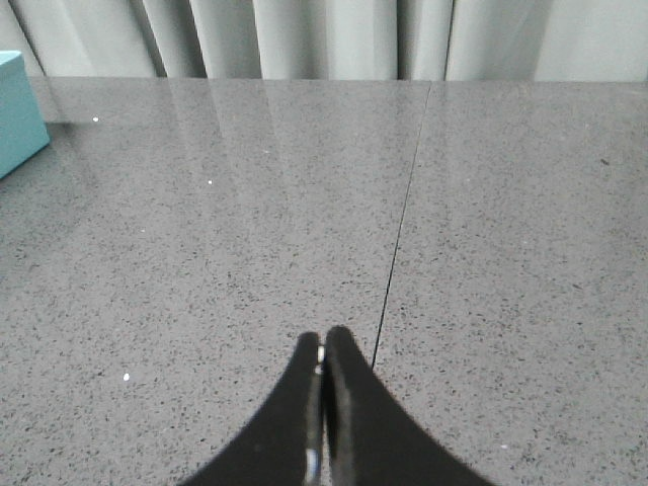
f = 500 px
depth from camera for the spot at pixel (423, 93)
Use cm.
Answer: 61.2 cm
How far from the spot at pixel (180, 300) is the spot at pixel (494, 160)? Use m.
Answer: 0.314 m
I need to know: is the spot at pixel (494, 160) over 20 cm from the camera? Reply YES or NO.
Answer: YES
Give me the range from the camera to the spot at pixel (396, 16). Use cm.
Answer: 61.9 cm
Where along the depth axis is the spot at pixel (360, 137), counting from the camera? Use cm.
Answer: 53.8 cm
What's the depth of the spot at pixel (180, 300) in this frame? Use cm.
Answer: 36.0 cm
